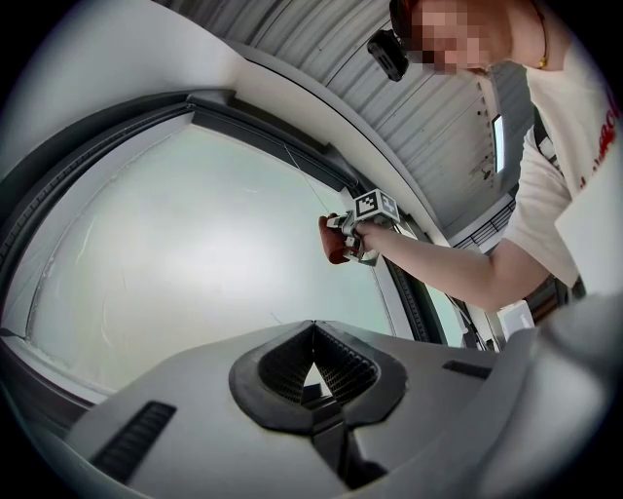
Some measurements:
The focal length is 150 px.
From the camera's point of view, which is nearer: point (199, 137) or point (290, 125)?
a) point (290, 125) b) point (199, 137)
b
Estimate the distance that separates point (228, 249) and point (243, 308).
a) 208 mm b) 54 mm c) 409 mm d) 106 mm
d
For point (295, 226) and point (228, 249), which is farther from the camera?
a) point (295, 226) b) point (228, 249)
a
